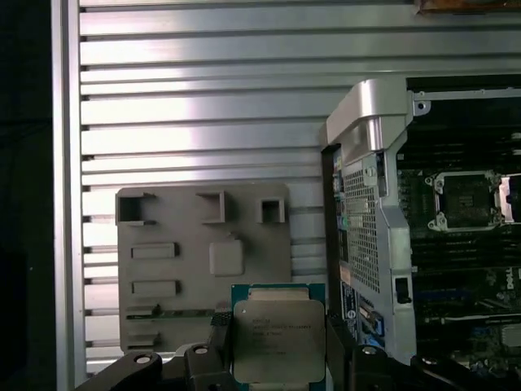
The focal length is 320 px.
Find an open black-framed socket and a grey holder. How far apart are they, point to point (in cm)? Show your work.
Open black-framed socket: at (468, 199), depth ≈ 40.3 cm
Grey holder: at (180, 270), depth ≈ 40.8 cm
Gap across the image ≈ 37.4 cm
Depth gap = 40.8 − 40.3 = 0.5 cm
Total distance = √(gap across the image² + depth gap²) = √(37.4² + 0.5²) = 37.4 cm
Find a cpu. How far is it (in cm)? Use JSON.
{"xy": [277, 340], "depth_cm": 14.9}
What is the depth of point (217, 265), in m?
0.271
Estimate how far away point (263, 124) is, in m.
0.424
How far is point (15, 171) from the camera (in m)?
1.240
